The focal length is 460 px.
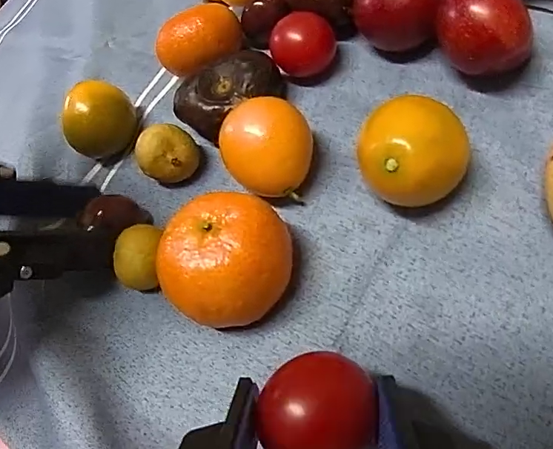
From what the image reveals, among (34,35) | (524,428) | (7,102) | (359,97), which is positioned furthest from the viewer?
(34,35)

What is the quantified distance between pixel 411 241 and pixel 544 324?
0.171 ft

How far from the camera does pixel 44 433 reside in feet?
0.53

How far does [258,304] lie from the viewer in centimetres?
14.0

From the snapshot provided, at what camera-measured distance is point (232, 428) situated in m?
0.09

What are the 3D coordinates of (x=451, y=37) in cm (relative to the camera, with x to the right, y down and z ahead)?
(6.4, -7.3, 15.4)

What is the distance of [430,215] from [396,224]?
1.2 centimetres

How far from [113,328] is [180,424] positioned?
5.2 cm

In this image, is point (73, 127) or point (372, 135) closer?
point (372, 135)

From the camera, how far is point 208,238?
0.14m

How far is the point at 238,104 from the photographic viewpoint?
185 mm

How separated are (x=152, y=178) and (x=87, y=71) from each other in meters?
0.14

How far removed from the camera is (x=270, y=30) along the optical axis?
0.21 metres

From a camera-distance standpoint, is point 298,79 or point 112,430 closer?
point 112,430

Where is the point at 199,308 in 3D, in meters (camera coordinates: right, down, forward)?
(-0.024, 0.026, 0.139)

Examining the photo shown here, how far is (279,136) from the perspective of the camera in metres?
0.16

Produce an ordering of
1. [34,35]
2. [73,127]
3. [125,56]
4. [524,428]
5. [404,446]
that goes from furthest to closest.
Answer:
[34,35] → [125,56] → [73,127] → [524,428] → [404,446]

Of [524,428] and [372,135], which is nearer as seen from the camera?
[524,428]

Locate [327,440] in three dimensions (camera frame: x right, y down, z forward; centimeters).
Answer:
(1.1, 5.0, 9.7)

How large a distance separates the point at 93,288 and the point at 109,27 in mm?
208

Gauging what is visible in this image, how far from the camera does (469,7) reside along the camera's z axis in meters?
0.14

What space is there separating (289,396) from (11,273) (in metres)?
0.11

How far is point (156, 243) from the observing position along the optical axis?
17.0 cm
